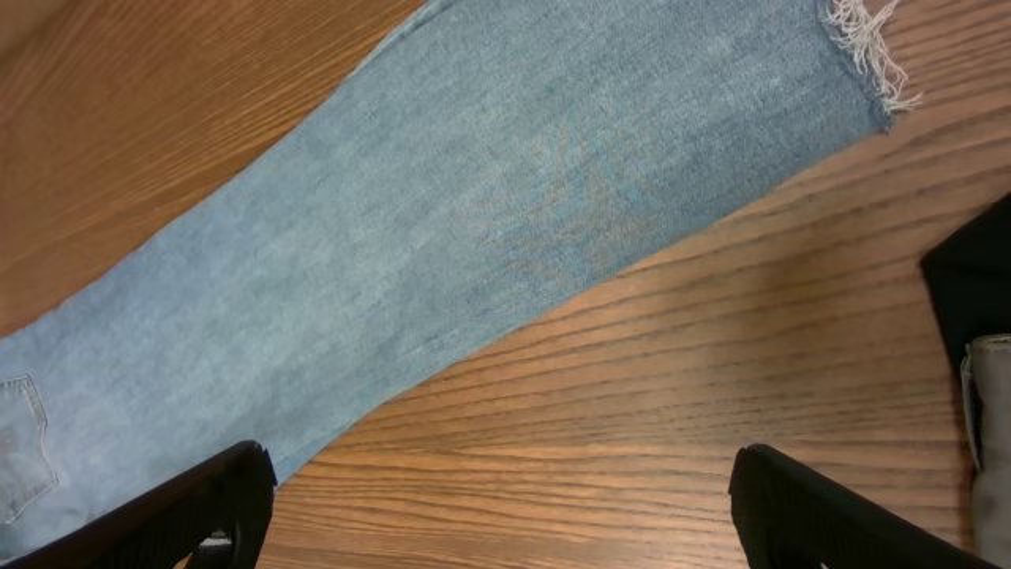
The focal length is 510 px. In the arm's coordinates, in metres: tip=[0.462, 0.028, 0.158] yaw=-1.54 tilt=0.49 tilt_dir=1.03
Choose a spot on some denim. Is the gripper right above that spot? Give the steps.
Denim: pixel (545, 133)
Spot straight below the gripper: (644, 303)
Gap right in the image: about -0.052 m
Gap up in the image: about 0.080 m
Image right, in the arm's axes = (cos(yaw), sin(yaw)) = (cos(-1.54), sin(-1.54)) = (0.031, -1.000)
Image up, in the arm's axes = (-sin(yaw), cos(yaw)) = (1.000, 0.031)
Move = gap right * image right + gap up * image up = -0.052 * (0.031, -1.000) + 0.080 * (1.000, 0.031) = (0.078, 0.054) m
Target = tip + move = (0.462, 0.028) + (0.078, 0.054) = (0.540, 0.082) m
Distance to move = sqrt(0.078^2 + 0.054^2) = 0.095 m
Lined up (within 0.02 m)? 0.095 >= 0.02, so no
